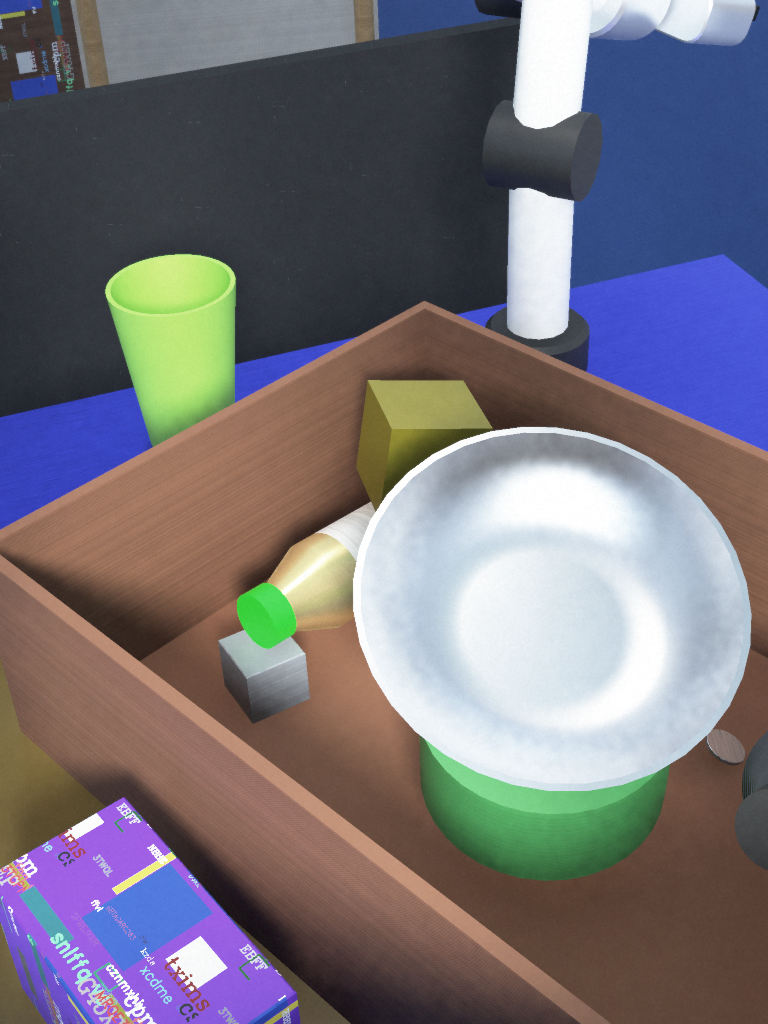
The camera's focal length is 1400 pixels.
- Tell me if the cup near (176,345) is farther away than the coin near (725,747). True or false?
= true
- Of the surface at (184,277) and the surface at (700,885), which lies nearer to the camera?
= surface at (700,885)
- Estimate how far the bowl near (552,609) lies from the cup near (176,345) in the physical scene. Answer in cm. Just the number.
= 32.9
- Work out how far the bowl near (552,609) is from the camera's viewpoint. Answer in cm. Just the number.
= 60.9
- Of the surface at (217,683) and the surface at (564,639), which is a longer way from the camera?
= surface at (217,683)
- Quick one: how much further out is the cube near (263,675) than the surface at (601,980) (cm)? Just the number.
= 10.9
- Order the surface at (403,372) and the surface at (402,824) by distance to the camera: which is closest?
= surface at (402,824)
